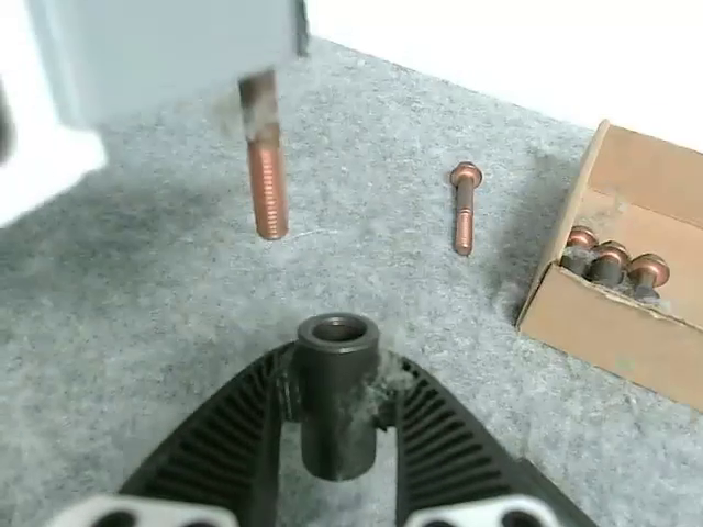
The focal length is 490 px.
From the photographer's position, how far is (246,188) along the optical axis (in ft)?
1.001

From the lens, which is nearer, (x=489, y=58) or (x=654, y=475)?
(x=654, y=475)

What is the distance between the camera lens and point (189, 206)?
287 mm

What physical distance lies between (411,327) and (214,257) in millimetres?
109

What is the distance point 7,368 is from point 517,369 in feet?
0.716

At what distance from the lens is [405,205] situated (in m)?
0.311

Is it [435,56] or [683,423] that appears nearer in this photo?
[683,423]

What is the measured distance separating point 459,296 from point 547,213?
105 mm

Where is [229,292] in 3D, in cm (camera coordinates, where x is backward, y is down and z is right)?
(-24.3, 1.4, -6.6)

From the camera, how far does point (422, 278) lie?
0.265 metres

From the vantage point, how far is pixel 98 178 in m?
0.296

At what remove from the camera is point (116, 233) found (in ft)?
0.866

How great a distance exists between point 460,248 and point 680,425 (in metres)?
0.132

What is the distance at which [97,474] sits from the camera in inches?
6.95

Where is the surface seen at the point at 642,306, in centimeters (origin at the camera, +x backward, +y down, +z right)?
(-20.4, 1.8, 11.4)

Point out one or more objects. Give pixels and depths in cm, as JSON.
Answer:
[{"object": "dark matte cylindrical metal sleeve", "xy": [337, 396], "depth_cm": 10.4}]

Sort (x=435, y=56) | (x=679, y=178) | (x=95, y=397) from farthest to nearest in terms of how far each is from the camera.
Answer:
(x=435, y=56) > (x=679, y=178) > (x=95, y=397)

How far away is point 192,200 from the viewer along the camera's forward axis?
0.956ft
